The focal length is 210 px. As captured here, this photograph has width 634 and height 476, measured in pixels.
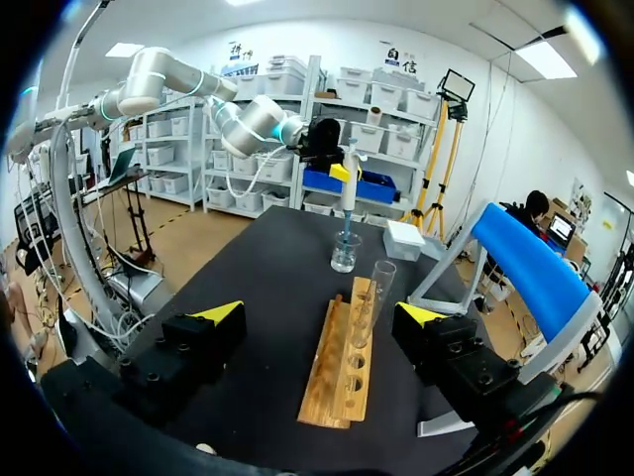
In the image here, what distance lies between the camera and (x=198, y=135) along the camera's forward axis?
7.094 ft

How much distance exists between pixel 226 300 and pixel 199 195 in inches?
102.19

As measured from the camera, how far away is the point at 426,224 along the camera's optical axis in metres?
2.27

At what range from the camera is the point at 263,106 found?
0.43 metres

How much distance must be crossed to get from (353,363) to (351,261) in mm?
295

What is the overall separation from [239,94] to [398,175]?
6.394ft

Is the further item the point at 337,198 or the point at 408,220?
the point at 337,198

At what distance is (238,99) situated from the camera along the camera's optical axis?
1696mm

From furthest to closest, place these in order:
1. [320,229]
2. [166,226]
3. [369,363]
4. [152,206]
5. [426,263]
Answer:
[152,206], [166,226], [320,229], [426,263], [369,363]

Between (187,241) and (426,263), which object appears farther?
(187,241)

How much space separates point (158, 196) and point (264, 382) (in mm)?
3523

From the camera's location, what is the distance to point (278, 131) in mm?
517

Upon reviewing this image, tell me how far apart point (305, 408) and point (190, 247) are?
191.6 centimetres

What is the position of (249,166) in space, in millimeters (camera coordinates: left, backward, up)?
(726, -1953, 660)

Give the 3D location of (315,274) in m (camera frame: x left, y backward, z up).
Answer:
(0.013, -0.482, -0.099)

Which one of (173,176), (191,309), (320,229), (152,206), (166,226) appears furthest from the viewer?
(173,176)

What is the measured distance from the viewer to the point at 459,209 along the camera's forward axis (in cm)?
217.9

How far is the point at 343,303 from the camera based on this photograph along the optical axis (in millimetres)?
388

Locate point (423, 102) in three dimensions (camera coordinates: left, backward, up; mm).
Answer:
(-878, -1387, 1105)

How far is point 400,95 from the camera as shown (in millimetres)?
1445

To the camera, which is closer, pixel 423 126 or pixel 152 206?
pixel 423 126

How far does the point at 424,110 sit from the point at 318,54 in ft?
4.57

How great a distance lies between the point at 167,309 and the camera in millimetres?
300
